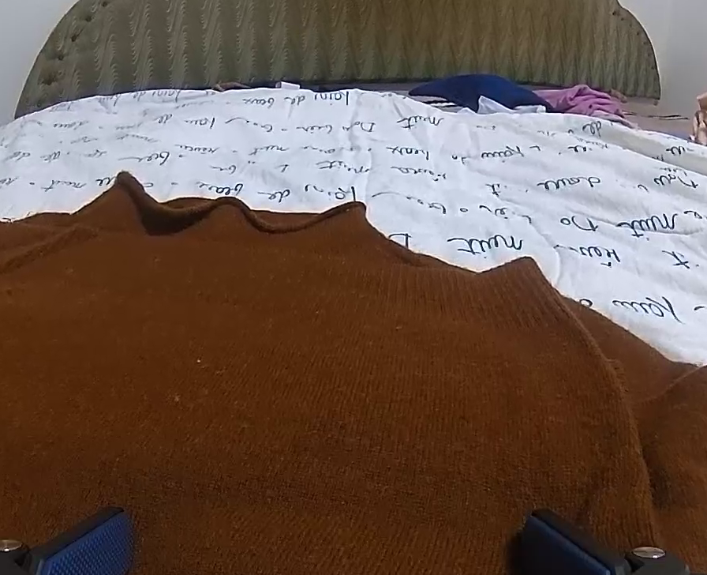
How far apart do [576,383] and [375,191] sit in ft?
0.83

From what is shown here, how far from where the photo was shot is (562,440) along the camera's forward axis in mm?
160

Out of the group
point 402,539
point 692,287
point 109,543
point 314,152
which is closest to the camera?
point 109,543

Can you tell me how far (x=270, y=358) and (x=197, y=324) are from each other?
4.1 centimetres

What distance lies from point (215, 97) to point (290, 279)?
0.47m

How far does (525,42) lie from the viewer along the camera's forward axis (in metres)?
1.62

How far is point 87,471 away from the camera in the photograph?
0.485 feet

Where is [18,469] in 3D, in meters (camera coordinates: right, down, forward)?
(-0.098, 0.050, 0.146)

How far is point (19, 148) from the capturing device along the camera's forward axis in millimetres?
493

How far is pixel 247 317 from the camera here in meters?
0.23

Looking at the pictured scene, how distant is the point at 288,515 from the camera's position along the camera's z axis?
0.464 ft

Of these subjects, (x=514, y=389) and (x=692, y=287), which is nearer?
(x=514, y=389)

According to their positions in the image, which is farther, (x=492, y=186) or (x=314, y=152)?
(x=314, y=152)

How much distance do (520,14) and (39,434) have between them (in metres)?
1.76

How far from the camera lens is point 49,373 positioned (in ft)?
0.61

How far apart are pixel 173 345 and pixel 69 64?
1.10 m

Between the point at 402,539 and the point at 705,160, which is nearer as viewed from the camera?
the point at 402,539

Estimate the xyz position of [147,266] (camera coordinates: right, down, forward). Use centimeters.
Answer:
(-10.0, -1.2, 27.8)

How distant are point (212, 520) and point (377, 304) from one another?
0.13 metres

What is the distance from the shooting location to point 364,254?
295 millimetres

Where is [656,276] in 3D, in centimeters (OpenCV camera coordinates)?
(17.1, -1.1, 30.4)

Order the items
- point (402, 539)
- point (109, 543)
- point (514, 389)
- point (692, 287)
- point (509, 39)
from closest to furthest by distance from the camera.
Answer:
point (109, 543) < point (402, 539) < point (514, 389) < point (692, 287) < point (509, 39)

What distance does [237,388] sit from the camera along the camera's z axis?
18.6 centimetres
